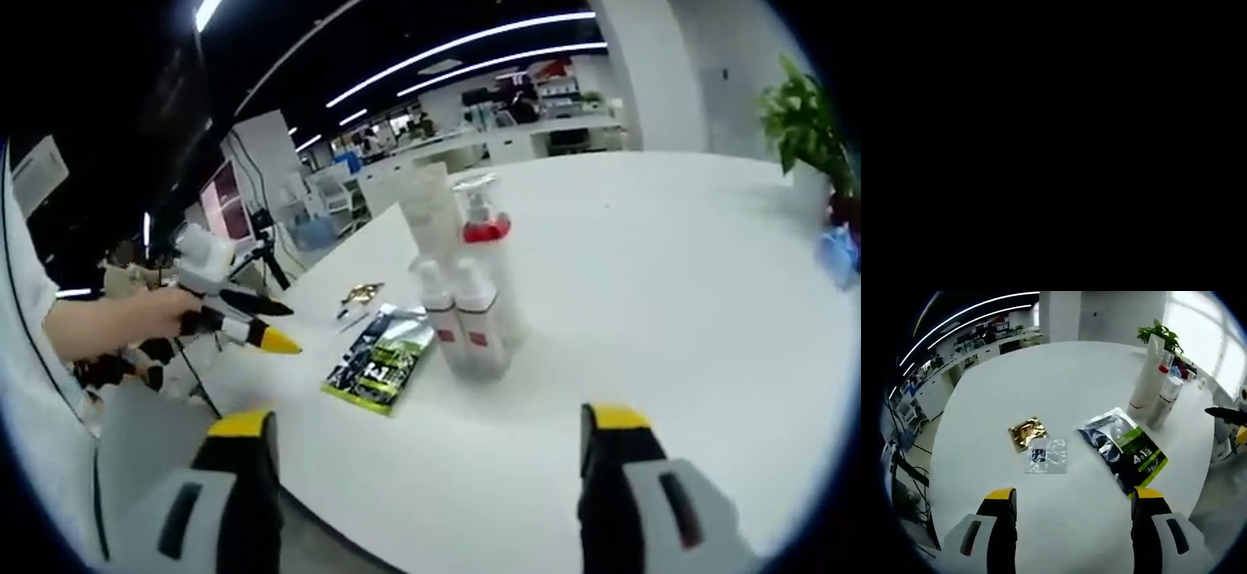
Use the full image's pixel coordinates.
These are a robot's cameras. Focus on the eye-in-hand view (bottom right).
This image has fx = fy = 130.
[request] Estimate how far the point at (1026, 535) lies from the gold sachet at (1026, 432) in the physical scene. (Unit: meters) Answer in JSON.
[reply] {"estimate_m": 0.174}
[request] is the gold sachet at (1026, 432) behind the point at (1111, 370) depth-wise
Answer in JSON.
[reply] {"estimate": false}
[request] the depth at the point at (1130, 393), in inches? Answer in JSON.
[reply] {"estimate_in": 12.7}
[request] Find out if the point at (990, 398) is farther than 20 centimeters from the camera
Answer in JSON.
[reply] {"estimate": true}
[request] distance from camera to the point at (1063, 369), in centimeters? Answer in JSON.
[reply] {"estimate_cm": 40.6}
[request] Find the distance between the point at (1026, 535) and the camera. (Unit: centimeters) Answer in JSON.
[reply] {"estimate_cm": 11.9}
